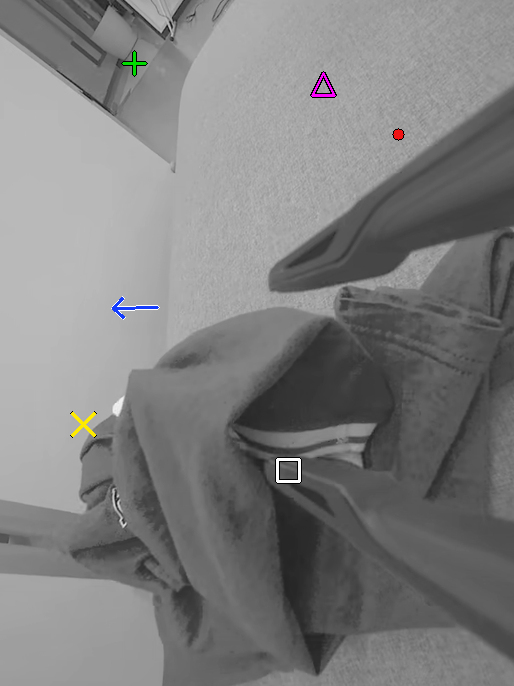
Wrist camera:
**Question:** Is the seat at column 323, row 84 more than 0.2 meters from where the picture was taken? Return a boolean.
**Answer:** True

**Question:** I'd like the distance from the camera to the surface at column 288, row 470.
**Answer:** The estimated depth of the surface at column 288, row 470 from the camera is 0.096 meters.

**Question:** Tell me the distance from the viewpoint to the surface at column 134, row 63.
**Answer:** The distance between the lens and the surface at column 134, row 63 is 3.772 meters.

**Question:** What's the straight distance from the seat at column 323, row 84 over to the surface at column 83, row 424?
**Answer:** As the crow flies, the seat at column 323, row 84 to the surface at column 83, row 424 is 0.513 meters.

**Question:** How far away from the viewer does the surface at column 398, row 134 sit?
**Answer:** The surface at column 398, row 134 appears at a camera distance of 0.282 meters.

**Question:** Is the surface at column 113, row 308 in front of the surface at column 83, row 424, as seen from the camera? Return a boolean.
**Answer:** False

